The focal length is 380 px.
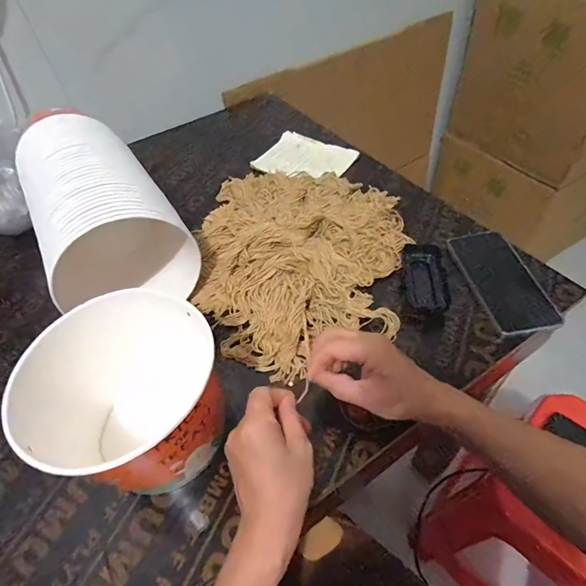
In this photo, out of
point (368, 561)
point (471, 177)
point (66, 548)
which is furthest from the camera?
point (471, 177)

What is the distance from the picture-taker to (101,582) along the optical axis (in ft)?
1.081

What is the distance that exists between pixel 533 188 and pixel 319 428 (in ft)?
3.486

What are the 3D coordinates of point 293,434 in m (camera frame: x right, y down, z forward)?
(0.000, 0.118, 0.321)

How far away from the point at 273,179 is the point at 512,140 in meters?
0.905

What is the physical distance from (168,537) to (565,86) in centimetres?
117.4

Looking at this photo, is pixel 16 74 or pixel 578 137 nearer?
pixel 16 74

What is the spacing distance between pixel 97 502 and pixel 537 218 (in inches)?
53.08

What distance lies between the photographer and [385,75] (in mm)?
1310

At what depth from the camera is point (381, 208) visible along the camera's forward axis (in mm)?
556

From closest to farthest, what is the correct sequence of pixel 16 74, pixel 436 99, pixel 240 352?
pixel 240 352, pixel 16 74, pixel 436 99

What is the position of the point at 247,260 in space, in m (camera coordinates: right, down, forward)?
(-0.060, -0.044, 0.516)

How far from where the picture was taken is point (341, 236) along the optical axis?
535 mm

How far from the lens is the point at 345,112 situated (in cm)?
151.2

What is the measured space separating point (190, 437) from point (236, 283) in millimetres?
231

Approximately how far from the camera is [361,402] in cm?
34.8

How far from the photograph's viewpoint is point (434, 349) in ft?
1.493

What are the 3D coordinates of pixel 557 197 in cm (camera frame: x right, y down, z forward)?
(76.4, -27.6, 111.1)

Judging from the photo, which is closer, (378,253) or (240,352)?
(240,352)

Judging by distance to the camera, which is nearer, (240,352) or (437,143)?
(240,352)

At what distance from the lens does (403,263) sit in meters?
0.523

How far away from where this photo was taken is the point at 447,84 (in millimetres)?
1170

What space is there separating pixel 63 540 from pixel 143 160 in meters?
0.678
